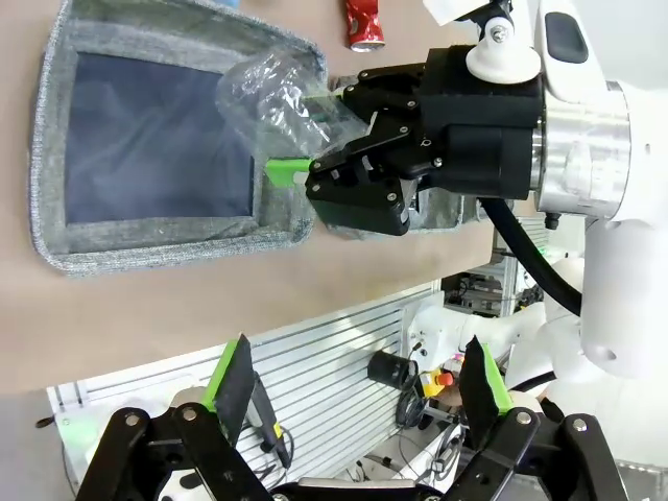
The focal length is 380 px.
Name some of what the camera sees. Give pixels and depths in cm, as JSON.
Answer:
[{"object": "basket", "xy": [158, 223], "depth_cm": 34.3}, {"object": "red can", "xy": [362, 21], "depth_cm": 48.3}]

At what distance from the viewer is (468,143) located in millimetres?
193

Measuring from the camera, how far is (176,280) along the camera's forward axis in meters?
0.374

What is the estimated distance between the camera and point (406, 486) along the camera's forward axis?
0.076 m

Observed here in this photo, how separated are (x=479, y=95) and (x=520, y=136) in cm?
3.2

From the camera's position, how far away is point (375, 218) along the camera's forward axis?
211 mm

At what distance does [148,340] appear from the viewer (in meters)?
0.355

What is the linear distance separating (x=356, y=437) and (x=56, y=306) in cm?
84.1

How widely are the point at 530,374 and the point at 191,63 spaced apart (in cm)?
86.5

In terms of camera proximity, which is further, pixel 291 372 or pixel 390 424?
pixel 390 424

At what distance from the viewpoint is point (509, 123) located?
0.177 metres

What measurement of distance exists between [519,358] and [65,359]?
851 mm

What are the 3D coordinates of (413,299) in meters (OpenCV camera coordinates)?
(0.209, 0.120, 1.028)

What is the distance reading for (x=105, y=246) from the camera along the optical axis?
30.0cm

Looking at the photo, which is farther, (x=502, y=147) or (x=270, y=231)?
(x=270, y=231)

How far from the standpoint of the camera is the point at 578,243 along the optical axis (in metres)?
2.465

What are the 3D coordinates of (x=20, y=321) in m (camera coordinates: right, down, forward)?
(-0.284, 0.059, 0.250)

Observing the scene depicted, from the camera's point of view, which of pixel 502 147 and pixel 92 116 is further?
pixel 92 116
